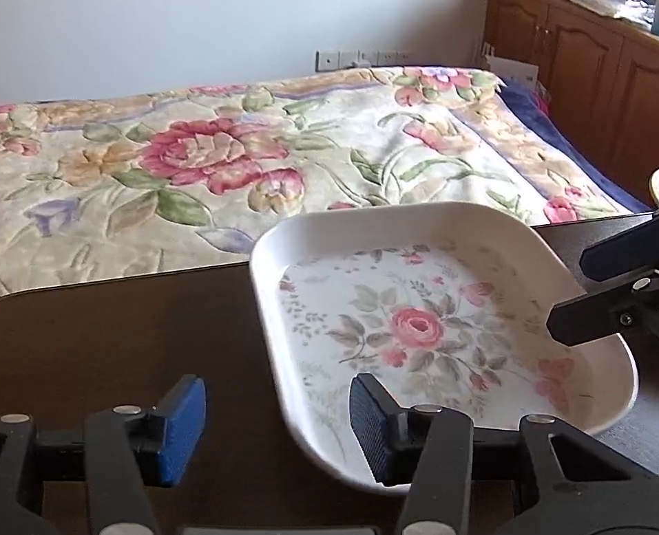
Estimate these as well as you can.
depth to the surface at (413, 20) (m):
1.943
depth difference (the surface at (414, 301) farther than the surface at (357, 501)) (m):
0.073
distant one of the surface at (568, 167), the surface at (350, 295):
surface at (568, 167)
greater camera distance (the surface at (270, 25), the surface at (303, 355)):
surface at (270, 25)
